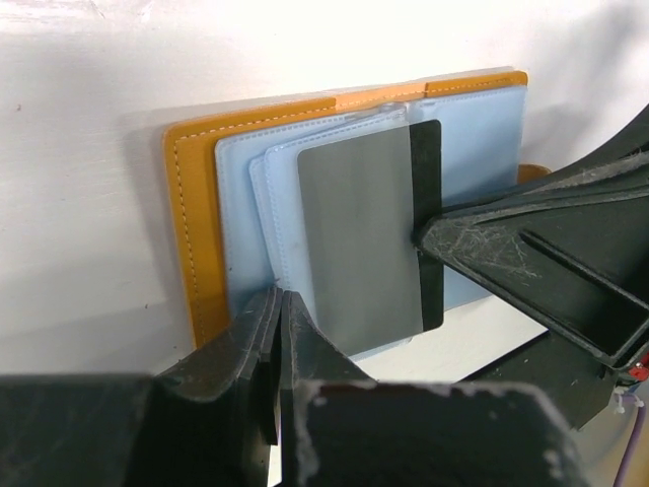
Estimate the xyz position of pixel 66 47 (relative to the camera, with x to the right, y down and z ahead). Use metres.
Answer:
(-0.060, -0.046, 0.098)

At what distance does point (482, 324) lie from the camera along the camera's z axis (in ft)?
0.831

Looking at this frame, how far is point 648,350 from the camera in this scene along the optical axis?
0.154m

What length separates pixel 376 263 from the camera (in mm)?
166

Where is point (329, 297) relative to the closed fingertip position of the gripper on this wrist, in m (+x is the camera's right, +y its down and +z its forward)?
(0.016, 0.001, 0.011)

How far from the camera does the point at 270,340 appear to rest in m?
0.100

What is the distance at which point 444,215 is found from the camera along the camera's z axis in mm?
160

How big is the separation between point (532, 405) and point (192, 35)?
0.382 feet

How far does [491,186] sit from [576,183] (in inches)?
1.40

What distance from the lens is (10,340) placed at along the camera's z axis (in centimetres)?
11.0

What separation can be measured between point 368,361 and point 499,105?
0.406 ft

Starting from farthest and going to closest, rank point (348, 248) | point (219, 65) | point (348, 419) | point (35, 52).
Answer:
point (348, 248) → point (219, 65) → point (35, 52) → point (348, 419)

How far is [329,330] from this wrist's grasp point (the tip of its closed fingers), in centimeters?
2.7

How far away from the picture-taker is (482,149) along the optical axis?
0.184m

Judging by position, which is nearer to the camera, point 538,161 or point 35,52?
point 35,52

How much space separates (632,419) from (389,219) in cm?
50.9

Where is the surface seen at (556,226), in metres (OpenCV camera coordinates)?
(0.080, -0.006, 0.157)

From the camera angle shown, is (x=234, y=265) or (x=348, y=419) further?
(x=234, y=265)

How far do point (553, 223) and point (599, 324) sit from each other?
4.1 cm

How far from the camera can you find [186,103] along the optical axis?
0.389ft

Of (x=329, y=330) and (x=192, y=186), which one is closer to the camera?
(x=192, y=186)

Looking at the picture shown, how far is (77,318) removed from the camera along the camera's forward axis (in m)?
0.119

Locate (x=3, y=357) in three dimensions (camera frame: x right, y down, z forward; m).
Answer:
(-0.085, 0.030, 0.110)

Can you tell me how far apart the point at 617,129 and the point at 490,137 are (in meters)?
0.136

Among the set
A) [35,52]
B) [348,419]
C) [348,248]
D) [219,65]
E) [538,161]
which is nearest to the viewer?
[348,419]

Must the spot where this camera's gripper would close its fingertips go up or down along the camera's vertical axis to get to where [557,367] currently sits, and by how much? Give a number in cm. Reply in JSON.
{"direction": "down", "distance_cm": 7.4}

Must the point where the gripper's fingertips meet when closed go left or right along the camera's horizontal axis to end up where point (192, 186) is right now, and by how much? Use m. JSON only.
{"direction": "left", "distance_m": 0.024}
